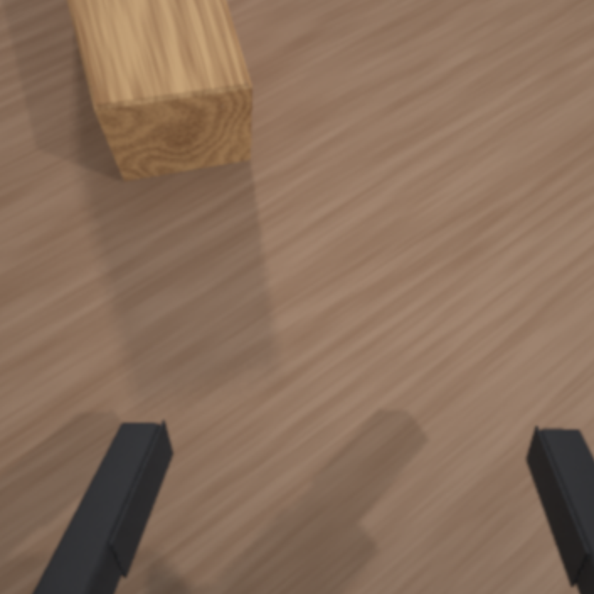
Along the direction of approach, how far does the block at (160, 58) lie ahead of the tips?
A) 21 millimeters B) 34 millimeters C) 56 millimeters D) 13 millimeters
Answer: C
For the block at (160, 58), what's the left/right correction for the gripper?
A) left by 47 millimeters B) right by 47 millimeters
Answer: A
Can you tell me the distance from the gripper's fingers to the spot at pixel (137, 212)?
A) 428 millimeters B) 92 millimeters C) 257 millimeters D) 154 millimeters
Answer: B
tcp to the spot at pixel (394, 74) along the approach axis, how far
A) 55 millimeters B) 113 millimeters
Answer: B
For the spot at pixel (394, 74), what's the left/right correction for the gripper?
Answer: Right by 14 millimeters.
